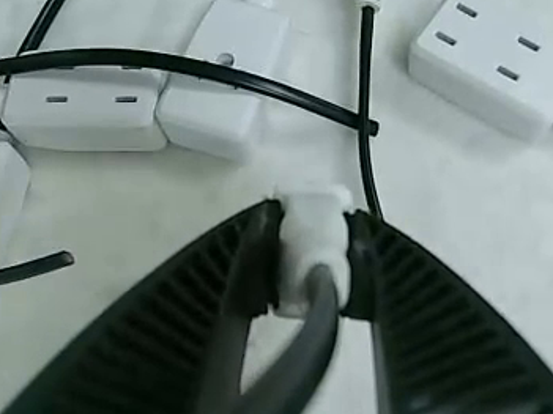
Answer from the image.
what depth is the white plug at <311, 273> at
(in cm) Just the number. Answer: 12.4
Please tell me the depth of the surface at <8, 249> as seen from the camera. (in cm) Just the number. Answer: 23.1
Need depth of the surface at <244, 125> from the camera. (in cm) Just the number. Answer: 21.2
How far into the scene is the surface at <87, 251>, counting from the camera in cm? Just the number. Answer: 22.9
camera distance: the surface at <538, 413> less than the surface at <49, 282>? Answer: yes
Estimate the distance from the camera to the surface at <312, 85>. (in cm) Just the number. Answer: 23.6
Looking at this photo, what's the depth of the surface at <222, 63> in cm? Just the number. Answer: 22.0
